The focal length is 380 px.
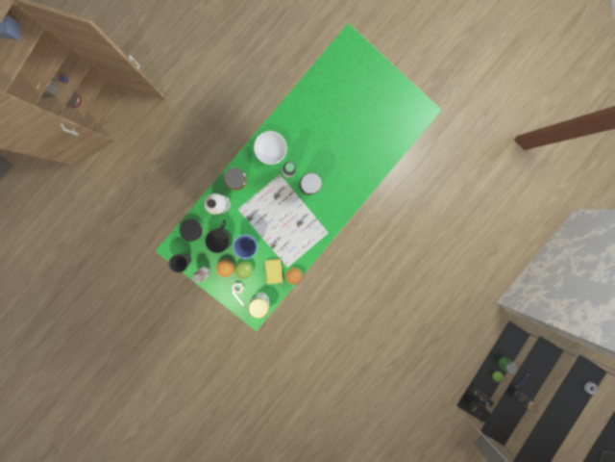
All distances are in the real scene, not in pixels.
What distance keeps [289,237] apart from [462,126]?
1650 mm

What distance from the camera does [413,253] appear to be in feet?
8.221

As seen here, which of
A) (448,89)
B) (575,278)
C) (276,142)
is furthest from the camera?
(448,89)

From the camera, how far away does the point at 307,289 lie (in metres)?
2.457

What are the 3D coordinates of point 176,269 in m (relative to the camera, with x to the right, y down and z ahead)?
(-0.481, 0.139, 1.378)

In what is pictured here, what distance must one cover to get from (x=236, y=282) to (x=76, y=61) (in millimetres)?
1438

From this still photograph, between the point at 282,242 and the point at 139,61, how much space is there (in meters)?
1.631

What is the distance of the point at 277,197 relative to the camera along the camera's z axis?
1.466 meters

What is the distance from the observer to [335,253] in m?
2.460

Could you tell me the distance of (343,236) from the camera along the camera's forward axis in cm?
245.8

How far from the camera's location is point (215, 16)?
7.584 ft

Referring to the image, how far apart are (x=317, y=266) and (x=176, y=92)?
1.395 meters

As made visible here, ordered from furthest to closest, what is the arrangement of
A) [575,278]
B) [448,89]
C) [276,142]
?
[448,89], [575,278], [276,142]

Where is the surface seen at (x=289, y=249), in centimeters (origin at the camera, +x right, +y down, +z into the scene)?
(-7.0, 7.4, 148.2)

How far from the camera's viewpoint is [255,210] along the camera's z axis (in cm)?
146.2

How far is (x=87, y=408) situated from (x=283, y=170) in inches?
83.70

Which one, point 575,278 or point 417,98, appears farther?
point 575,278

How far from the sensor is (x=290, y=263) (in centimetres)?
148.6

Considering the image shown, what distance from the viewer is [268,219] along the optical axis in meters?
1.468

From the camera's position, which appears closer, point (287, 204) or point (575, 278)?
point (287, 204)

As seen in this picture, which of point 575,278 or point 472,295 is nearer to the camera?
point 575,278

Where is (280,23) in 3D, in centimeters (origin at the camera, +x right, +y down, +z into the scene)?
(-17.1, -129.3, 234.7)

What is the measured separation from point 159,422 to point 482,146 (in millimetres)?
2779
